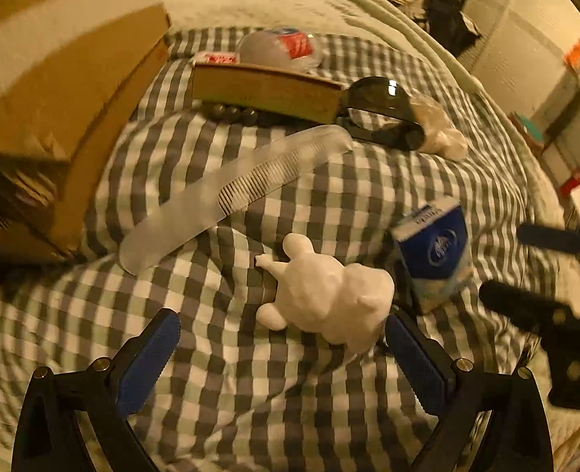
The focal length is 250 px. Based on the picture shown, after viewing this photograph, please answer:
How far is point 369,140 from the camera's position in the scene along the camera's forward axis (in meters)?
0.175

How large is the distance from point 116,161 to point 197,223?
0.072 meters

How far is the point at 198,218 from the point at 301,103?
98 millimetres

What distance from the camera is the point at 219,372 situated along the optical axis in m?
0.112

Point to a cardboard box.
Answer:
(55, 82)

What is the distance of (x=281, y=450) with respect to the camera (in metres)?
0.094

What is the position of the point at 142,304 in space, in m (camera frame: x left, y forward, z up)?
(0.076, 0.111, -0.035)

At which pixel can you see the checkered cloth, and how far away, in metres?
[251,402], 0.112 metres

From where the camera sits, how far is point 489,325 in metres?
0.132

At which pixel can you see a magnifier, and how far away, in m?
[378, 111], 0.164 m

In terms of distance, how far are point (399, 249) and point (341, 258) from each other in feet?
0.121

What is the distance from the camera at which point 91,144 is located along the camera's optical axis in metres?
0.109

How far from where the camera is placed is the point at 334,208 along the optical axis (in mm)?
148

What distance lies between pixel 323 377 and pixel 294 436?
1.53 inches

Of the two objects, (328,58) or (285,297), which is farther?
(328,58)

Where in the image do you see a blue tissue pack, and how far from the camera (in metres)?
(435, 258), 0.136 metres

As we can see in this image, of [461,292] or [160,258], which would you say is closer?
[160,258]

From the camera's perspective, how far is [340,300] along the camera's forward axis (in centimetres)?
11.5

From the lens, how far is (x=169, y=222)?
0.424ft

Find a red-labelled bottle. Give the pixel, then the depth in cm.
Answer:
(280, 48), 18.0 cm

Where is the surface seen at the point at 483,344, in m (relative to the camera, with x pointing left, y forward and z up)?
(-0.136, 0.125, -0.075)

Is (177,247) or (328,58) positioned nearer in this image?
(177,247)

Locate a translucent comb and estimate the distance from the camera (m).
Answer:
(231, 193), 0.136 m
